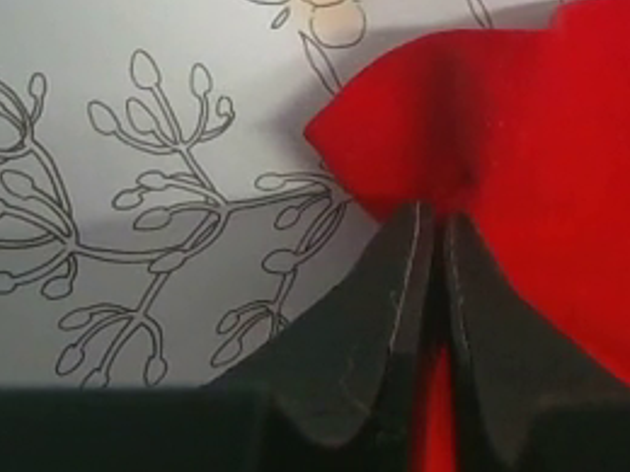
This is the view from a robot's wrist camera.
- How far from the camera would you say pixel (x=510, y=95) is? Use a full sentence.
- The depth of pixel (x=510, y=95) is 160 millimeters.
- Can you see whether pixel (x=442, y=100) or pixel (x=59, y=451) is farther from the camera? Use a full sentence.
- Measured from the camera, the farther of pixel (x=442, y=100) and pixel (x=59, y=451) is pixel (x=442, y=100).
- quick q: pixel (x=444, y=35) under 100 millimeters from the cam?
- no
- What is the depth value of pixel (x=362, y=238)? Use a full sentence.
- From the viewpoint of this photo, pixel (x=362, y=238) is 165 millimeters away.
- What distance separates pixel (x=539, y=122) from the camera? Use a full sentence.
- Along the camera's viewing axis, pixel (x=539, y=122) is 163 millimeters out.
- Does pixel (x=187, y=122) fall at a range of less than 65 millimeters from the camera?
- no
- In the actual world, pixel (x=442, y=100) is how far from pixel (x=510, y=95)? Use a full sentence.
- As the crow flies, pixel (x=442, y=100) to pixel (x=510, y=95) is 13 millimeters.
